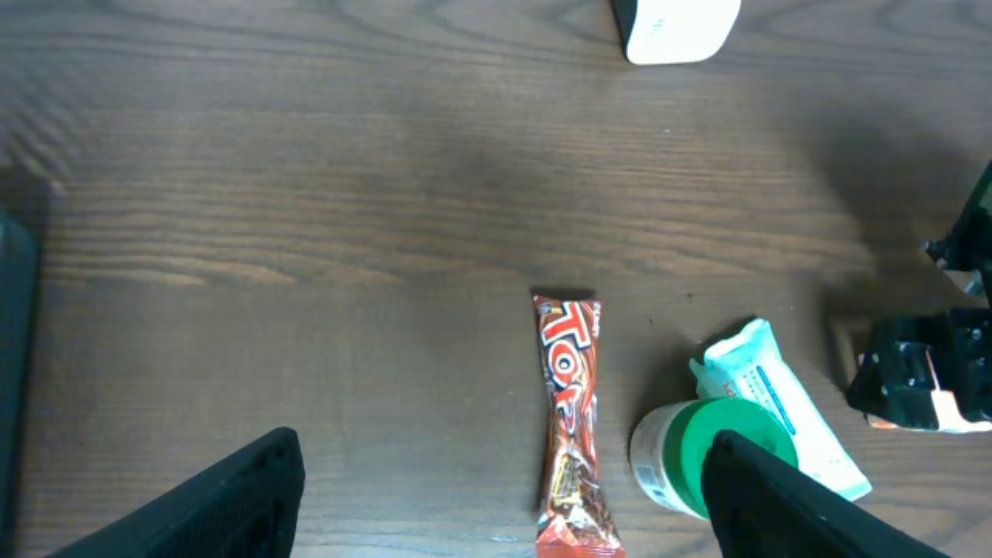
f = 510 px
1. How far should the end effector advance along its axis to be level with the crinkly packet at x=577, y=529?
5.0 in
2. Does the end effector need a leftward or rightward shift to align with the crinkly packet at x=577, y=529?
Right
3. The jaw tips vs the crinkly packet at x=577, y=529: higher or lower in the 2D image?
Higher
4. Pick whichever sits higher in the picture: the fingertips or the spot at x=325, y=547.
The fingertips
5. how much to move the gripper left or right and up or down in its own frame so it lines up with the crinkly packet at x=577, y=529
Right 1.8 in; down 7.3 in
